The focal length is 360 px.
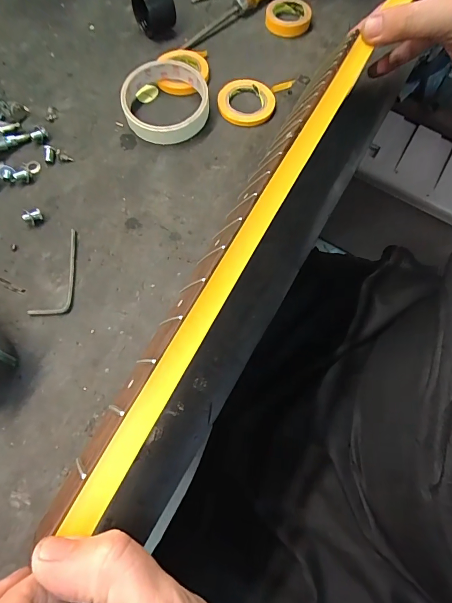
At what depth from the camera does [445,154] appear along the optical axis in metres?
0.872

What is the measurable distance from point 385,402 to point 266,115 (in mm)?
341

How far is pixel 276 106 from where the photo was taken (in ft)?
1.229

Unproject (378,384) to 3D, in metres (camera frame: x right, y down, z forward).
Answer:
(0.176, 0.096, 0.413)

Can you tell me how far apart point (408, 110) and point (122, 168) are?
819mm

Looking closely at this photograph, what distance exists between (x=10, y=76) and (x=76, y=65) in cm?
7.2

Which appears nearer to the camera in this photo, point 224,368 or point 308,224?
point 224,368

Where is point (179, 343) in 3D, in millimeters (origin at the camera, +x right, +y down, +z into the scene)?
(-27, 24, 205)

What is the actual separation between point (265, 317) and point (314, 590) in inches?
11.50

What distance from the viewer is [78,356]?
10.97 inches

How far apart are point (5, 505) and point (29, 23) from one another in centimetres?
50.7

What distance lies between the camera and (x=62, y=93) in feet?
1.244

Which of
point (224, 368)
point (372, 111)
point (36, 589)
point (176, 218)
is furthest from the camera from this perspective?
point (372, 111)

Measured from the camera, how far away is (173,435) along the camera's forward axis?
0.854ft

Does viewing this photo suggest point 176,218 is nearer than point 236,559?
Yes

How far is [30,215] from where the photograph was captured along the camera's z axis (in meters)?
0.312

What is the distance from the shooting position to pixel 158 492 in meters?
0.248

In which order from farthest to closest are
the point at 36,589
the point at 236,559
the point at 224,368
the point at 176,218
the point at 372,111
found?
the point at 236,559 → the point at 372,111 → the point at 176,218 → the point at 224,368 → the point at 36,589

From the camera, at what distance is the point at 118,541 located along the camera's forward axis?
0.158 meters

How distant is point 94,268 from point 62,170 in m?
0.111

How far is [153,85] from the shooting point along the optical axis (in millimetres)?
381

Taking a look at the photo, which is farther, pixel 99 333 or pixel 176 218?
pixel 176 218

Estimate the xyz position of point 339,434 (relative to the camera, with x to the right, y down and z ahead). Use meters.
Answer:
(0.128, 0.150, 0.404)
